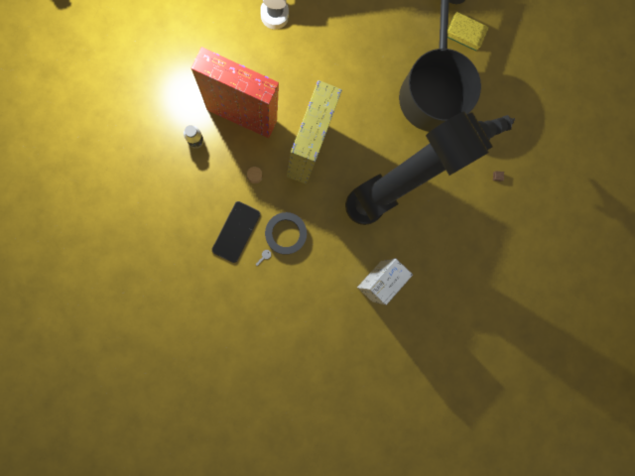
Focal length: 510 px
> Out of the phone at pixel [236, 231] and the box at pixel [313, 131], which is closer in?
The box.
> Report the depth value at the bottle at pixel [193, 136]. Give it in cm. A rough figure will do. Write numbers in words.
One hundred thirty-one centimetres.
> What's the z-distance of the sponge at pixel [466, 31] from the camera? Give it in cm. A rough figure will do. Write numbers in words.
One hundred forty-seven centimetres.
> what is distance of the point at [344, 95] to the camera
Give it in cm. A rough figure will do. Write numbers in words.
One hundred forty-five centimetres.
